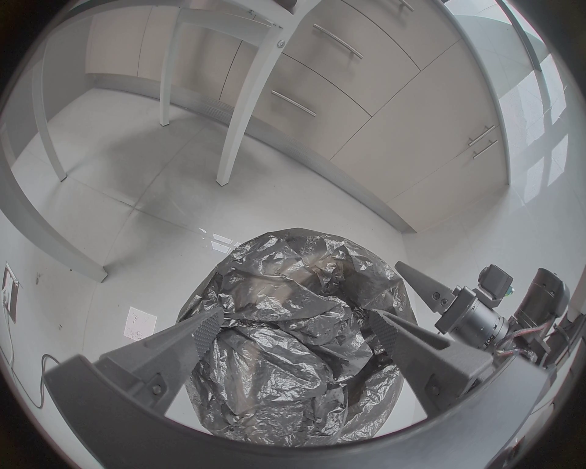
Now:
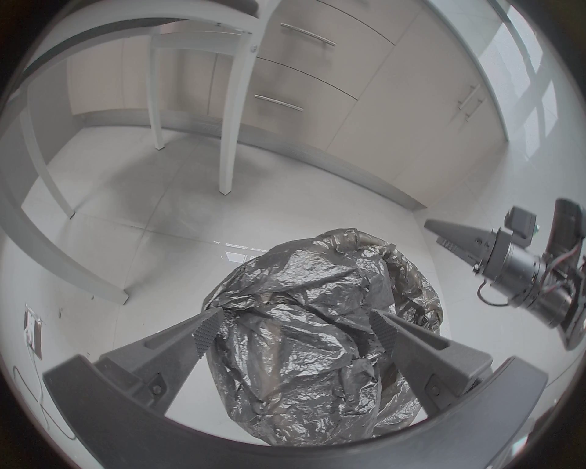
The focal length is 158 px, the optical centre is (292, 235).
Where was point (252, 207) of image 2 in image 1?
[246, 203]
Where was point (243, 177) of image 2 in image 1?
[242, 171]
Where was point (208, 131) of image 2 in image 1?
[217, 116]
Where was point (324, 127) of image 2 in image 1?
[333, 136]
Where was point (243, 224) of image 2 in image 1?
[234, 218]
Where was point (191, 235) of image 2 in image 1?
[179, 221]
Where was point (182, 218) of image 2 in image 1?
[174, 202]
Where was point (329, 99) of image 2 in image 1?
[344, 110]
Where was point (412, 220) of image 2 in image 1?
[400, 242]
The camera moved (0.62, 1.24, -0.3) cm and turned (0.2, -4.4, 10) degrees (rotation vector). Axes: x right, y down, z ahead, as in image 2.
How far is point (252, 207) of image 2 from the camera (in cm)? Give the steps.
In image 1: (246, 203)
Lens distortion: small
With the camera's turn undone = (246, 203) rotated by (-0.2, 4.4, -10) degrees = (254, 211)
Disparity in y = 211 - 207 = 4 px, too small to triangulate
Depth ≈ 44.9 cm
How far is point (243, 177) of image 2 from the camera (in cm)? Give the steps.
In image 1: (242, 171)
Lens distortion: small
With the camera's turn undone = (242, 171) rotated by (-0.2, 4.4, -10) degrees = (245, 181)
Disparity in y = 181 - 177 = 4 px, too small to triangulate
Depth ≈ 49.5 cm
